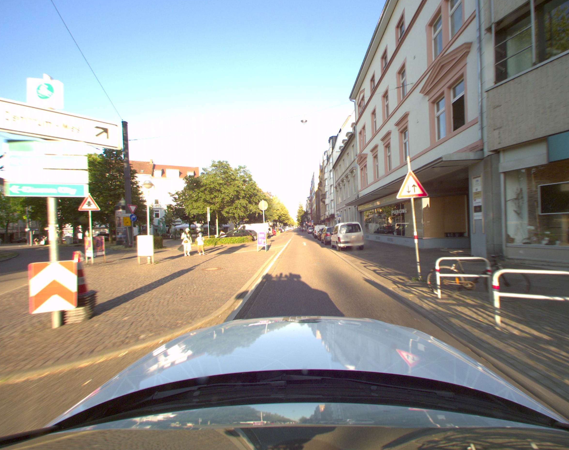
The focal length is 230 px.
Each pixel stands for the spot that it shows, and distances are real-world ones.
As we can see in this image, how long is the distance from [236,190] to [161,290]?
2163 cm

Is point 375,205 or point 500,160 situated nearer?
point 500,160

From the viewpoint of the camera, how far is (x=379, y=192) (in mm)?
15365

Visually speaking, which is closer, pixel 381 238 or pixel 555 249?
pixel 555 249

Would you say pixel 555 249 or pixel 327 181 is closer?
pixel 555 249

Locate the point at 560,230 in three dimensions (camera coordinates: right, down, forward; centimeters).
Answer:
(782, 15, 617)

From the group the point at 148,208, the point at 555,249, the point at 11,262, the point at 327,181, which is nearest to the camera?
the point at 555,249

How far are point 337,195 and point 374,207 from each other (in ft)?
66.3

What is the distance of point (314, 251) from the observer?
49.9ft

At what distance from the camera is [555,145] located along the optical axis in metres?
5.86

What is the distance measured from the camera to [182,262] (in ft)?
37.3

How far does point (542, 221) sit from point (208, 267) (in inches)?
458

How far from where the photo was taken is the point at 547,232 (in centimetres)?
633

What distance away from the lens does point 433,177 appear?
1107 centimetres

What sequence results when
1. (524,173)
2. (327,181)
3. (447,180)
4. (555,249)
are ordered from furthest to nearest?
(327,181), (447,180), (524,173), (555,249)

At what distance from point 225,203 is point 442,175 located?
21643 mm

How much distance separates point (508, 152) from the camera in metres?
7.06

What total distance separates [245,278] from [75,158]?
4.76 m

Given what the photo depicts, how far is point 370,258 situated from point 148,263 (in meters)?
9.97

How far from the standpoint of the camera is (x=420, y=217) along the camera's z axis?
12525 millimetres

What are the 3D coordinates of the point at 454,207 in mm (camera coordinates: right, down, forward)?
(8933, -921, 11768)

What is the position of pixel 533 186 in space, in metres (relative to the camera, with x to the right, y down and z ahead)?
(7.94, -1.22, 7.02)

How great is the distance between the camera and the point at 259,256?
12467 mm
